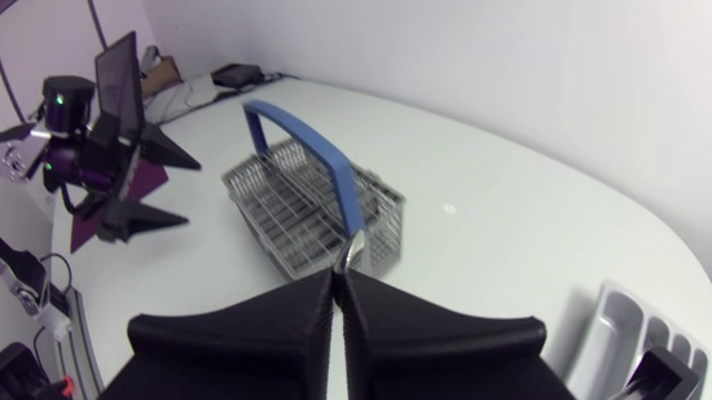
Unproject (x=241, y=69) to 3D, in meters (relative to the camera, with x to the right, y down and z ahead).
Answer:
(-0.444, -0.514, 1.011)

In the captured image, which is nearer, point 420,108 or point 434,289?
point 434,289

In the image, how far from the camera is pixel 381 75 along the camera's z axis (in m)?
0.74

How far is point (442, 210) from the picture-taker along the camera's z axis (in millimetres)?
461

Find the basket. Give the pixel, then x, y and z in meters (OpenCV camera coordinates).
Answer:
(315,207), at (-0.045, 0.009, 0.325)

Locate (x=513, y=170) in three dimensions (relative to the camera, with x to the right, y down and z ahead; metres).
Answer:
(0.304, -0.057, 0.510)

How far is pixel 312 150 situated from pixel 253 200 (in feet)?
0.50

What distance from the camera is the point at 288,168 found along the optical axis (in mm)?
386

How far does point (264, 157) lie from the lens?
40.8 centimetres

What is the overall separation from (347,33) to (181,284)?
721 mm

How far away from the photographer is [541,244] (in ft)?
1.26

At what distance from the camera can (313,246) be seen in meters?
0.29

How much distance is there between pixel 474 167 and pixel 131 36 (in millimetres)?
1025

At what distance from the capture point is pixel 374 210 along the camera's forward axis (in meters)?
0.32

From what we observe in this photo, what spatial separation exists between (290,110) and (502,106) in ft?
1.81

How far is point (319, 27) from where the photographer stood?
76.6 cm

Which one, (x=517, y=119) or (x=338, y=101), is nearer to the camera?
(x=517, y=119)

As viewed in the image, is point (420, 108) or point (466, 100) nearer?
point (466, 100)
